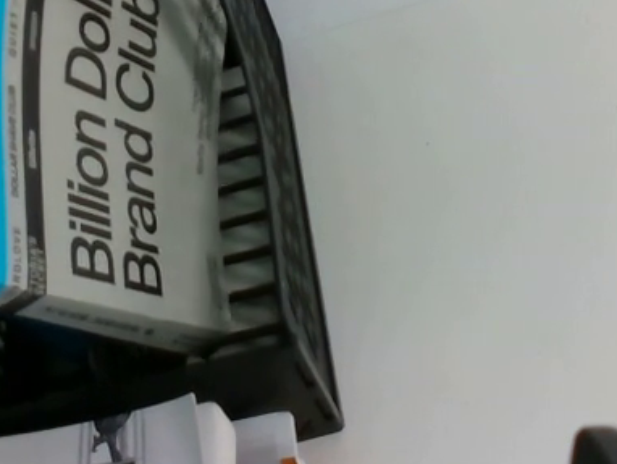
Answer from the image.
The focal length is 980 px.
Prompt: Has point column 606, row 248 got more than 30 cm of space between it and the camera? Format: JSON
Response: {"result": true}

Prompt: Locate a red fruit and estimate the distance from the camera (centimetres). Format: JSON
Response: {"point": null, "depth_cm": null}

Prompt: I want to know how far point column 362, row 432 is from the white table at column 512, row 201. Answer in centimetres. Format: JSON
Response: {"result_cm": 14.0}

